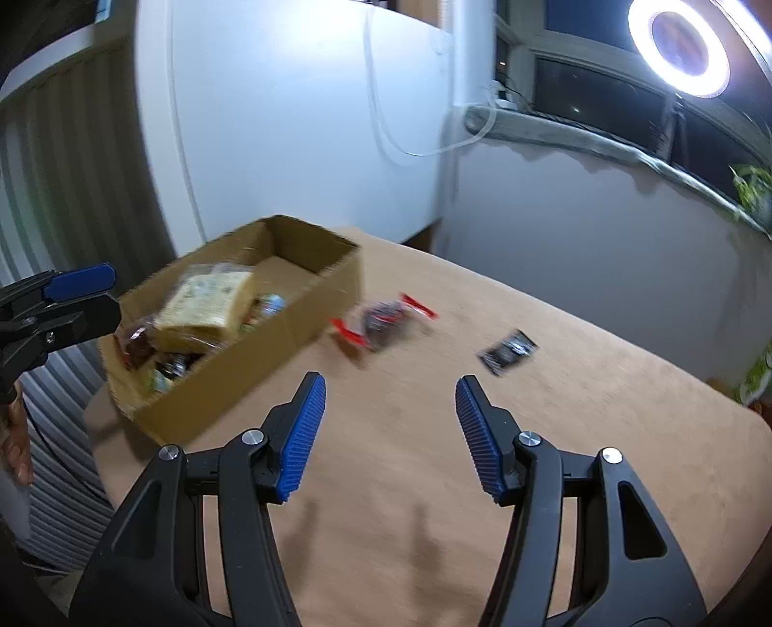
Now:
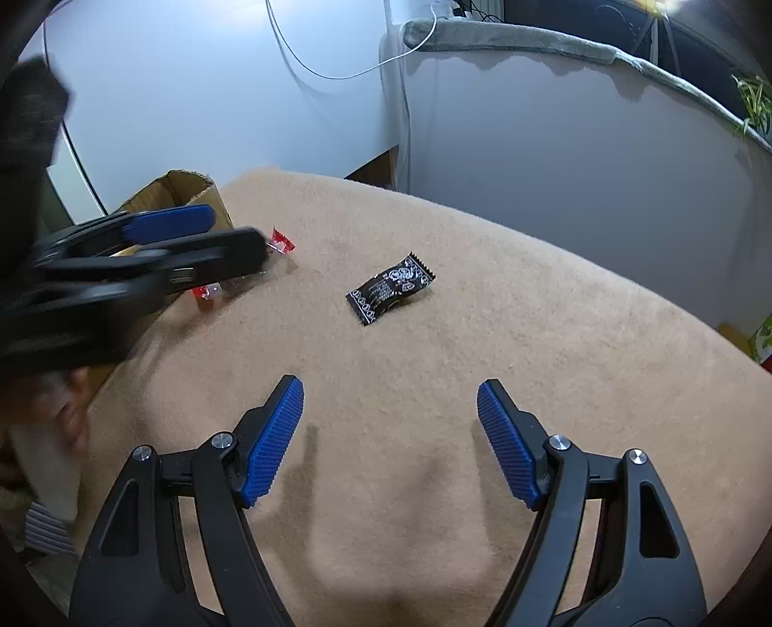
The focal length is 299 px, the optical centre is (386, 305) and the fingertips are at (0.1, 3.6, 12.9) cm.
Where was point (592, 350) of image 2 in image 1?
[592, 395]
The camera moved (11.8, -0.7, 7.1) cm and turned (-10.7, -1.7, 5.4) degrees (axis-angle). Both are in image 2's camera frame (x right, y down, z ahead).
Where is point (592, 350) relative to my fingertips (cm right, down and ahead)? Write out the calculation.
In image 1: (592, 395)
Lens distortion: too large to triangulate
Depth by eye ≈ 14.5 cm
Right of the camera ≈ 12.2 cm
Down from the camera ≈ 2.7 cm
From the fingertips = (right, down, depth) - fingertips = (12.2, 2.7, 14.5) - (0.1, 3.6, 12.9) = (12.1, -0.9, 1.6) cm
If I closed now, would that point be between the fingertips? no
